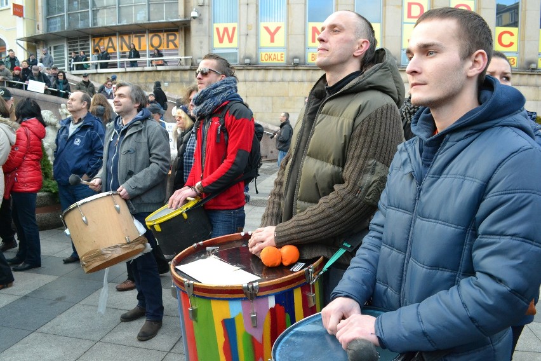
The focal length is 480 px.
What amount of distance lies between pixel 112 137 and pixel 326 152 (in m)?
2.76

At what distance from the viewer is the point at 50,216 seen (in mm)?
7668

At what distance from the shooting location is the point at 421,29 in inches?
64.3

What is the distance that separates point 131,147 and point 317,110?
7.45ft

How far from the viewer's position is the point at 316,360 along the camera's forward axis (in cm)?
160

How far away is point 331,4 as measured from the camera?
74.9 feet

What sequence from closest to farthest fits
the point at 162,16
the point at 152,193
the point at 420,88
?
the point at 420,88, the point at 152,193, the point at 162,16

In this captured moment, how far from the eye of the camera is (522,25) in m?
23.6

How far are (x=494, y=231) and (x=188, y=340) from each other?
153 centimetres

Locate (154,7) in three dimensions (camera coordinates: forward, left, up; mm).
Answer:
(26656, 6432, 9603)

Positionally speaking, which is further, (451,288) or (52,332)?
(52,332)

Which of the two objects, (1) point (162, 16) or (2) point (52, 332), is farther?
(1) point (162, 16)

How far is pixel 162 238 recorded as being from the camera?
3.30 meters

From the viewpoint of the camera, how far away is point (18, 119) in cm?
609

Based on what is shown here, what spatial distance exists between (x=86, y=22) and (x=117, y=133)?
27.2 meters

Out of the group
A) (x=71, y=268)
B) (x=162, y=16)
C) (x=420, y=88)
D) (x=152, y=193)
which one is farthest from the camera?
(x=162, y=16)

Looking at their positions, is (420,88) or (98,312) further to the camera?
(98,312)

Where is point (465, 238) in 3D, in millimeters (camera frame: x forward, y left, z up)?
(1466, -596, -175)

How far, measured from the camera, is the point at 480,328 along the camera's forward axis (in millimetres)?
1368

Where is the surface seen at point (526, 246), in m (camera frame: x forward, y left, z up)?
(1.32, -0.70, -0.18)

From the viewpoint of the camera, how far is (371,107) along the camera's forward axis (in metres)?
2.38

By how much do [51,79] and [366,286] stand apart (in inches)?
800

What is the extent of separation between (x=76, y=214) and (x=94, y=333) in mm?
1119
